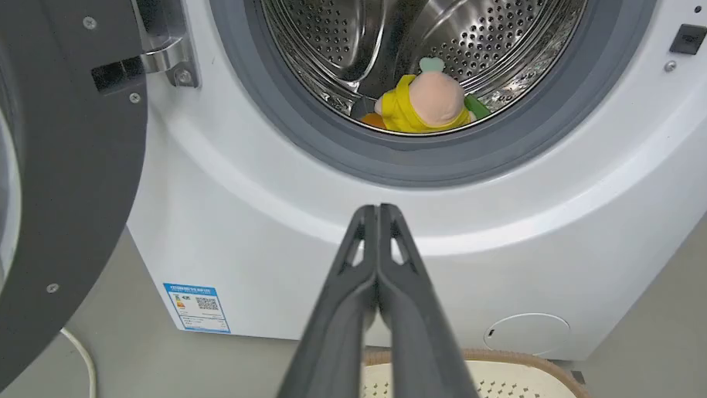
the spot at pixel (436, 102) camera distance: 447 mm
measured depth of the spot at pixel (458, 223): 409 mm
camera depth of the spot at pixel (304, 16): 661 mm
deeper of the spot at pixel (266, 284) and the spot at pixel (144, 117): the spot at pixel (266, 284)
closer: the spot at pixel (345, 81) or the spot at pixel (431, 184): the spot at pixel (431, 184)
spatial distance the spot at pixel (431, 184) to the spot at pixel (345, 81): 404 mm
